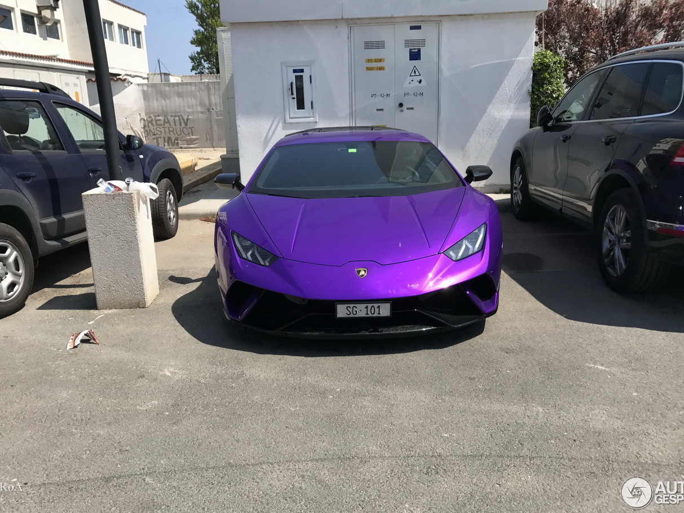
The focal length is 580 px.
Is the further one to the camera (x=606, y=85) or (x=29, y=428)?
(x=606, y=85)

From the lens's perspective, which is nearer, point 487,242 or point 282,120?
point 487,242

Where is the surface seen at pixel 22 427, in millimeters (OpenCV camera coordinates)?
(-1683, 898, 3038)

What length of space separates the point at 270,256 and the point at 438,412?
1501 mm

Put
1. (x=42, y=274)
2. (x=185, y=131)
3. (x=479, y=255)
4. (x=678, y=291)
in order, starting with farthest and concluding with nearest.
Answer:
(x=185, y=131), (x=42, y=274), (x=678, y=291), (x=479, y=255)

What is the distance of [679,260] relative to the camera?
4.04 m

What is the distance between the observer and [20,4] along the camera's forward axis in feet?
94.6

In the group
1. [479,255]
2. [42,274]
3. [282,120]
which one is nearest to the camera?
[479,255]

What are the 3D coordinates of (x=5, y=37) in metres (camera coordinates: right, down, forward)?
(-16.11, -10.50, 27.66)

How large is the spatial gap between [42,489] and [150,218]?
2.86 m

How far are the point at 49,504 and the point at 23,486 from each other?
0.22 m

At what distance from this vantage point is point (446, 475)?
254 cm

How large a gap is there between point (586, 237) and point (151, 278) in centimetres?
482

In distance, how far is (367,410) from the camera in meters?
3.11

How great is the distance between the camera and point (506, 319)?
4.34 m

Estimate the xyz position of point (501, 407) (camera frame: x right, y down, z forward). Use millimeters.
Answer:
(850, 809, 3081)

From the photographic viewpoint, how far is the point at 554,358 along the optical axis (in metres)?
3.66

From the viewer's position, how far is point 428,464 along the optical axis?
262cm

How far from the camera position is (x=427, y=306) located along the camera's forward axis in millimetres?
3695

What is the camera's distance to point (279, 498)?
2428 mm

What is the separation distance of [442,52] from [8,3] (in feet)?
89.6

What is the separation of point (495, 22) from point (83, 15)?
3335 centimetres
